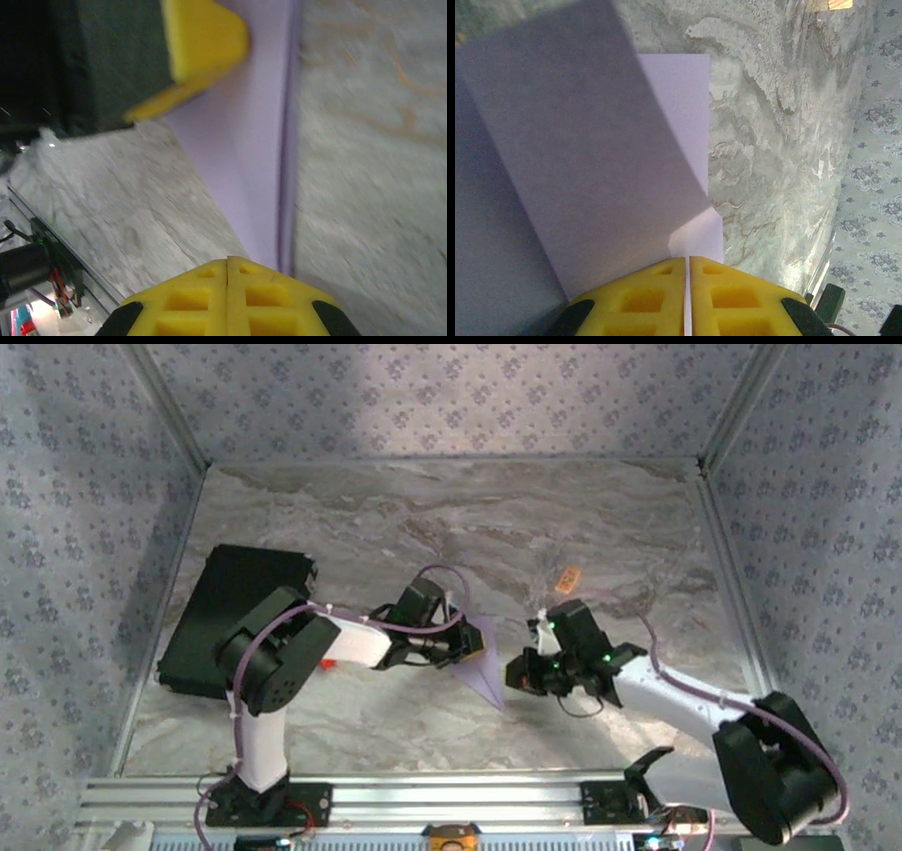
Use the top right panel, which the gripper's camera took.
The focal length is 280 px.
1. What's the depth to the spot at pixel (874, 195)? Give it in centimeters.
Depth: 53.6 centimeters.
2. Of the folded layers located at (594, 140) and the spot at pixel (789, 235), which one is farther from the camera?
Probably the spot at pixel (789, 235).
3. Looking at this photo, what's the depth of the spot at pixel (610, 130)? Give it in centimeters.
I'd estimate 6.5 centimeters.
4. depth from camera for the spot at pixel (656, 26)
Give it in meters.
Looks like 0.069 meters.
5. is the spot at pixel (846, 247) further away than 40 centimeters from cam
Yes.
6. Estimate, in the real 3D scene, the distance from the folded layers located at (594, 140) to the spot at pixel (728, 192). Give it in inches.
Estimated: 3.0 inches.
